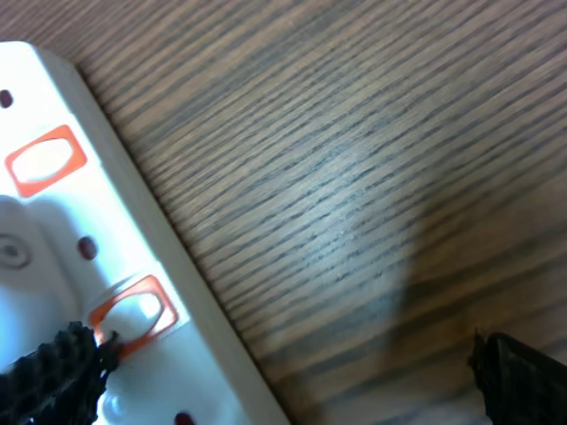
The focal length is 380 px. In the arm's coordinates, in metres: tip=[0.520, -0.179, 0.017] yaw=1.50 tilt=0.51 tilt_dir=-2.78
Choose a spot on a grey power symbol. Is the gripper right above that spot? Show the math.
Grey power symbol: pixel (8, 252)
Where the gripper would land: (313, 328)
Error right in the image ~ -0.062 m
Error up in the image ~ 0.025 m
Image right, in the arm's axes = (cos(yaw), sin(yaw)) = (cos(1.50), sin(1.50)) = (0.071, 0.997)
Image up, in the arm's axes = (-sin(yaw), cos(yaw)) = (-0.997, 0.071)
Move = error right * image right + error up * image up = -0.062 * (0.071, 0.997) + 0.025 * (-0.997, 0.071) = (-0.029, -0.060) m
New position = tip + move = (0.520, -0.179) + (-0.029, -0.060) = (0.491, -0.239) m
Distance to move = sqrt((-0.029)**2 + (-0.060)**2) = 0.067 m
Lined up (within 0.02 m)? 0.067 >= 0.02, so no
